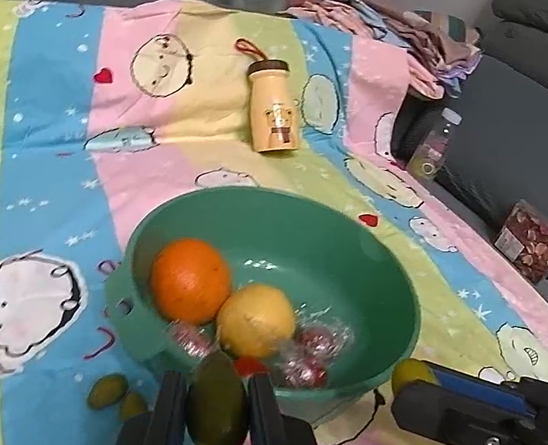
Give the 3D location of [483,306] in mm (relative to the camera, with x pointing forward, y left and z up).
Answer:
(459, -268, -96)

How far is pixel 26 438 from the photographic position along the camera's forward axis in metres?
0.188

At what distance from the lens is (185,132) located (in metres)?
0.602

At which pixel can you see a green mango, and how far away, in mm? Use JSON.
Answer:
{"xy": [217, 404], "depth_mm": 101}

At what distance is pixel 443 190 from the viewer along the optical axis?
83.1 cm

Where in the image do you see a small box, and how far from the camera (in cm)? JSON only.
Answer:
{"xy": [531, 241], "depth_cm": 62.0}

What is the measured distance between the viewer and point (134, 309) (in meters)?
0.211

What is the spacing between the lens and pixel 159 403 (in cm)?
9.3

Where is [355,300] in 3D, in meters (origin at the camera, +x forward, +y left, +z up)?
(0.347, -0.072, -0.066)

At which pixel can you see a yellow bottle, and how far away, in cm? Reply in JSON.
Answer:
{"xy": [272, 107], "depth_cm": 58.2}

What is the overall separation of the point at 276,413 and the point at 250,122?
590 millimetres

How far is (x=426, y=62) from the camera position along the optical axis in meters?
0.750

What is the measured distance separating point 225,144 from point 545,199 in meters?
0.602

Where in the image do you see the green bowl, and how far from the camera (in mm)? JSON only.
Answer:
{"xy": [380, 273], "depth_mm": 326}

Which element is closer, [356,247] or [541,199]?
[356,247]

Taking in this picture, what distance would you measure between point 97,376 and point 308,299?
7.65 inches

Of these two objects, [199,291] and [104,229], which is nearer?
[199,291]

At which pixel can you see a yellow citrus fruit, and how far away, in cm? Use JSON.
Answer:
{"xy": [257, 320], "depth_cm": 27.2}

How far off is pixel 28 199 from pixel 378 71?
639mm

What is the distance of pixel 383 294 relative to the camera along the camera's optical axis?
31.9 cm

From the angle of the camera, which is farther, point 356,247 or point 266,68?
point 266,68

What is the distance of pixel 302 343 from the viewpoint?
289 mm
